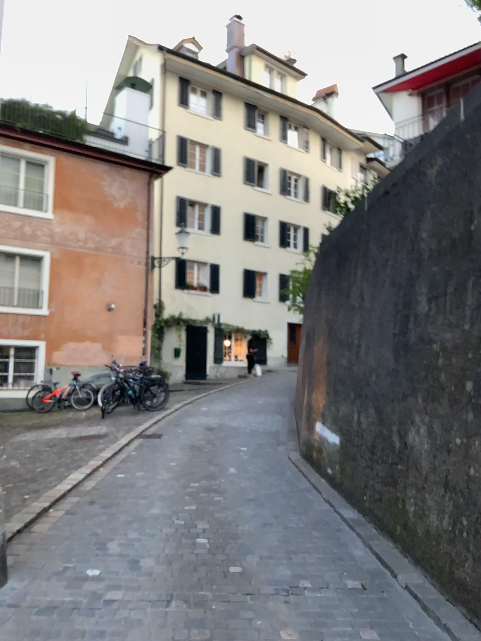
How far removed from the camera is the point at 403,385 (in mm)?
3939

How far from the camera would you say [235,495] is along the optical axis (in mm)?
4844

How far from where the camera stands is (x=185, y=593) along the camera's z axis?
2977 millimetres

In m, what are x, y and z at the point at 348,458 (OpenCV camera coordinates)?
(0.98, 1.31, 4.88)

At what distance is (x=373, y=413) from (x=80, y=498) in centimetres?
262

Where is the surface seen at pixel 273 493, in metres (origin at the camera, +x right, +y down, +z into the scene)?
(0.31, 1.65, 4.95)

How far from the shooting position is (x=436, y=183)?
3744 mm

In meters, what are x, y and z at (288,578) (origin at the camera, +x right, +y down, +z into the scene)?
(0.29, 1.59, 3.24)

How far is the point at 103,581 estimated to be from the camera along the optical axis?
3078mm

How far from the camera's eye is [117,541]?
3.70 m

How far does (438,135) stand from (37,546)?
12.8ft

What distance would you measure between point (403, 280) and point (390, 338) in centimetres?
46

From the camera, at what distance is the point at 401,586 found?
3176 mm

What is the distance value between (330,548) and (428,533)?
757mm

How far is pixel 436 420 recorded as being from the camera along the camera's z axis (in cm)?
340

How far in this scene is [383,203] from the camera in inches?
188
